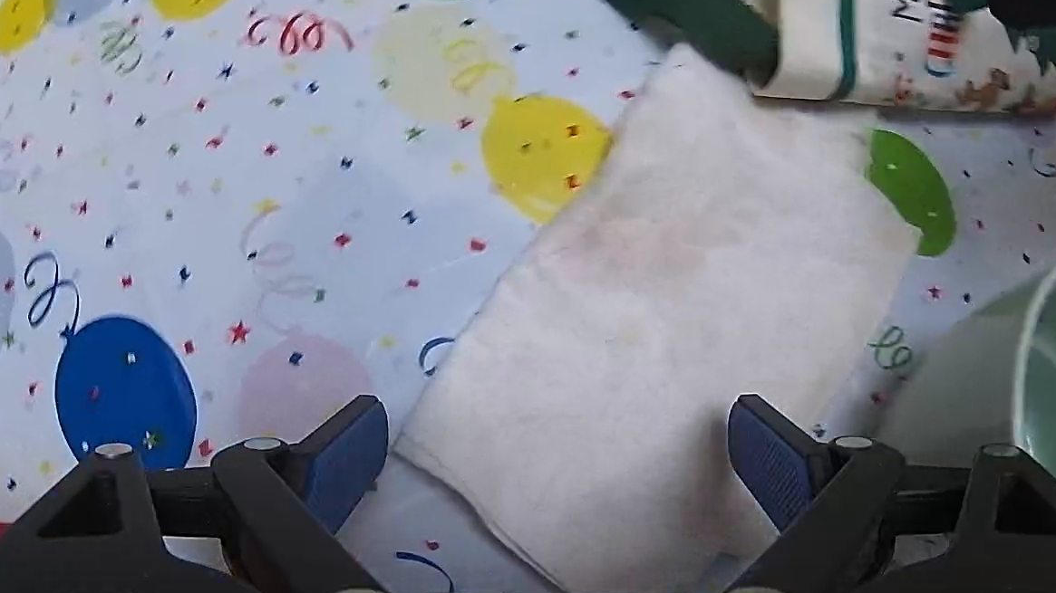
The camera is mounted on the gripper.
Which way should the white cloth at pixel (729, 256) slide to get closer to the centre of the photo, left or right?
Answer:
left
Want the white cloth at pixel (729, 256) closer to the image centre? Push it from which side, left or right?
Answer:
right
